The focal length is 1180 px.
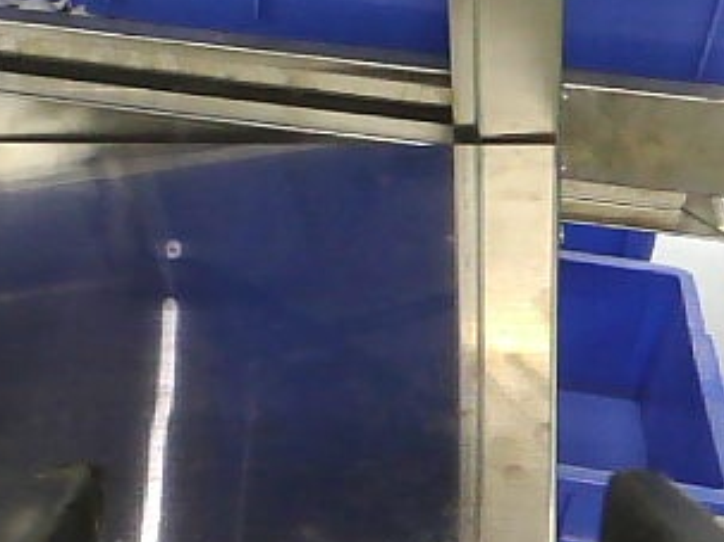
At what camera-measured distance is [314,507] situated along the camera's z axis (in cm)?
46.4

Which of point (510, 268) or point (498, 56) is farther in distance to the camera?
point (498, 56)

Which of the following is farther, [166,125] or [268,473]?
[166,125]

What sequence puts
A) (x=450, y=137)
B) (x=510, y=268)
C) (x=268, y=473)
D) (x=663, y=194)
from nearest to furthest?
(x=268, y=473) → (x=510, y=268) → (x=450, y=137) → (x=663, y=194)

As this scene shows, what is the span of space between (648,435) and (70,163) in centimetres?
83.0

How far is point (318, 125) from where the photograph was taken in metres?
0.73

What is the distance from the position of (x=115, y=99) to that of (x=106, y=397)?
0.894ft

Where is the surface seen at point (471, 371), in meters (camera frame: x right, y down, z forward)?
(0.049, 0.045, 0.528)

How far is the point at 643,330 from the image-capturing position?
4.418ft

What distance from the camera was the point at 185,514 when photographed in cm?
46.4

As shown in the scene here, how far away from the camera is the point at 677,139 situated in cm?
74.5

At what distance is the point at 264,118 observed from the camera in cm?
73.6

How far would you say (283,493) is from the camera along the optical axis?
1.546 feet

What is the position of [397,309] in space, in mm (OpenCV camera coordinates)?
(17, 19, 571)

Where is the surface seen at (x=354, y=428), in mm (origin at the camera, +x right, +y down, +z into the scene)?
(-3, 67, 501)

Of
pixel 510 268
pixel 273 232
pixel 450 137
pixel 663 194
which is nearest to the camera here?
pixel 510 268

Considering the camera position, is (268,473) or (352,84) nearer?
(268,473)

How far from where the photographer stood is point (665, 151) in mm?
751

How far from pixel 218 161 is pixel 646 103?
26.5 cm

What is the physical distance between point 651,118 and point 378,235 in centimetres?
21.6

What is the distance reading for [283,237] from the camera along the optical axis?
0.63m

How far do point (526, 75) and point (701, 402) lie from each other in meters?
0.61

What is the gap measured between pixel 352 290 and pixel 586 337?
823 millimetres
